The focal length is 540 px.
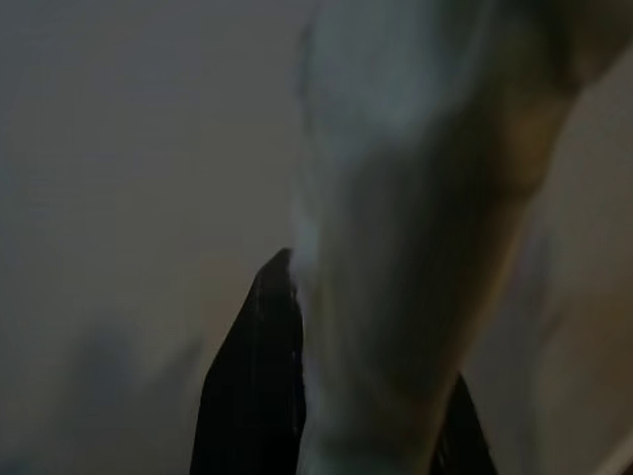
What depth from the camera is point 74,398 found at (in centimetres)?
21.2

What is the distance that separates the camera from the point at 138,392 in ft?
0.744

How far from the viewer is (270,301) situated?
0.075 metres

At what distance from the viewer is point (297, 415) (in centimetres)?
7.1

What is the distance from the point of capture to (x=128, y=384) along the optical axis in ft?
0.730

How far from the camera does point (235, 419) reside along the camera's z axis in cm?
6.8

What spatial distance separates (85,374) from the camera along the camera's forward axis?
211 millimetres

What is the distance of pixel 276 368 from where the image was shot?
7.1cm

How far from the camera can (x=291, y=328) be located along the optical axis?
7.2 cm
